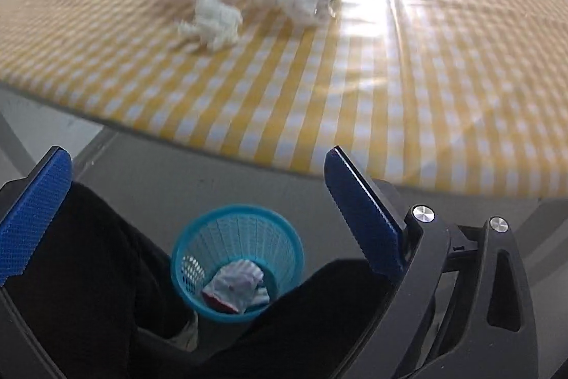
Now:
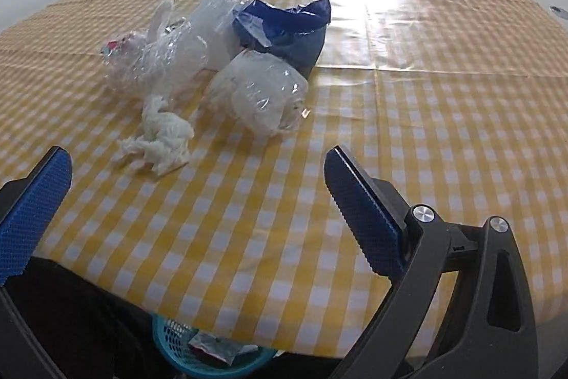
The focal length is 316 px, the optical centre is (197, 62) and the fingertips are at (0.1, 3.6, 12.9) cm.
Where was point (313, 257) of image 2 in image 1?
[353, 103]
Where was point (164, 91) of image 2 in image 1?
out of view
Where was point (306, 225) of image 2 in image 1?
[343, 83]
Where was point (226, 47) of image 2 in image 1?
out of view
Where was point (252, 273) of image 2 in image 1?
[303, 113]
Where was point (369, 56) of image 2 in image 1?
out of view
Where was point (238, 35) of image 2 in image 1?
out of view
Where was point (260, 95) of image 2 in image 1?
out of view
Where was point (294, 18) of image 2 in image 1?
out of view
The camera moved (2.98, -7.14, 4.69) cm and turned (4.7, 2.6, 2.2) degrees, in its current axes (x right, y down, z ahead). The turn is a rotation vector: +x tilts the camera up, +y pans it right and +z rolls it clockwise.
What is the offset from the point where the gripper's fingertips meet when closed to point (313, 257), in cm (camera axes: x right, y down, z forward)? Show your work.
Match in image 1: (353, 103)
Lens distortion: too large to triangulate
Depth by eye: about 14.5 cm
Right of the camera: about 6.6 cm
Down from the camera: about 11.0 cm
From the fingertips = (right, down, depth) - fingertips = (6.6, 11.0, 14.5) - (0.1, 3.6, 12.9) = (6.5, 7.4, 1.6) cm
Between the fingers? no
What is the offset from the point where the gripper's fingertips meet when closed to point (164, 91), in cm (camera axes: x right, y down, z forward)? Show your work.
Match in image 1: out of view, so can't triangulate
Depth by eye: about 29.1 cm
Right of the camera = (x - centre x) * depth / focal length = (164 - 197) * 29.1 / 316 = -3.0 cm
Down from the camera = (y - centre y) * depth / focal length = (91 - 62) * 29.1 / 316 = 2.7 cm
From the fingertips = (right, down, depth) - fingertips = (-3.0, 2.7, 29.1) - (0.1, 3.6, 12.9) = (-3.1, -0.9, 16.2) cm
Between the fingers? no
